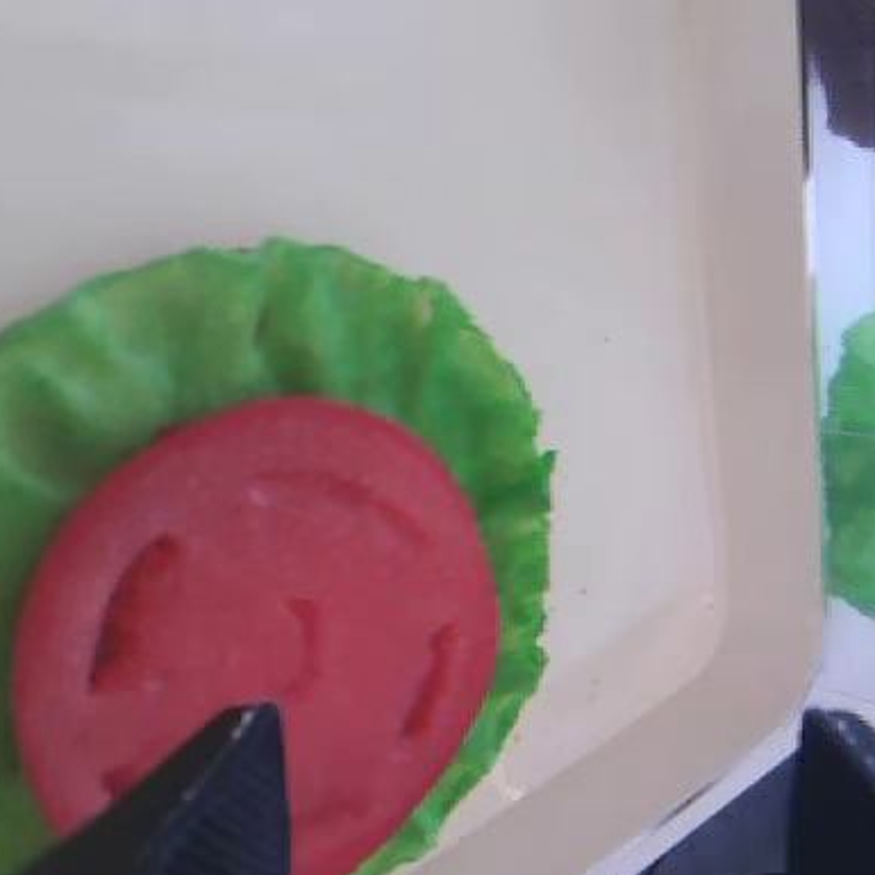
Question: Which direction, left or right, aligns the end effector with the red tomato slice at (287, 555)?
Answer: Left

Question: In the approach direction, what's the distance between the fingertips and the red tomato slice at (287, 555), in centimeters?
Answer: 5.1 centimeters

